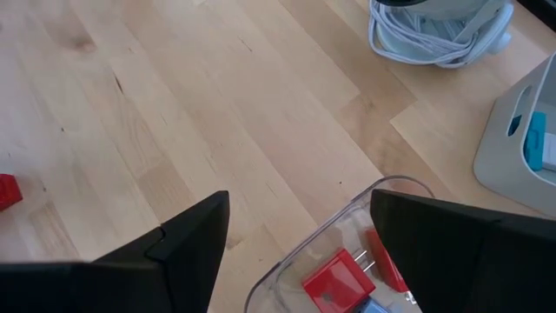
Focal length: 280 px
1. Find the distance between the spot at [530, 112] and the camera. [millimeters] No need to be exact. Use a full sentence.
The spot at [530, 112] lies at roughly 249 mm from the camera.
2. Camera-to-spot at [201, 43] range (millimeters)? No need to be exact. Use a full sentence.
The estimated depth of the spot at [201, 43] from the camera is 374 mm.
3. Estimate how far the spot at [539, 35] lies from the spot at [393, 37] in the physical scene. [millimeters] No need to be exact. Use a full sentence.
In the real scene, the spot at [393, 37] and the spot at [539, 35] are separated by 190 mm, point to point.
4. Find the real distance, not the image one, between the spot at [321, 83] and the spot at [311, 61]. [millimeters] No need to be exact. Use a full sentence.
The distance from the spot at [321, 83] to the spot at [311, 61] is 34 mm.
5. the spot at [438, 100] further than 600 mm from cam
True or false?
False.
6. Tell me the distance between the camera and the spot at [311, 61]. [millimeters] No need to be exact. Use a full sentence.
In this image, the depth of the spot at [311, 61] is roughly 359 mm.
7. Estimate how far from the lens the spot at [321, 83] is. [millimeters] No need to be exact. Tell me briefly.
The spot at [321, 83] sits 351 mm from the camera.
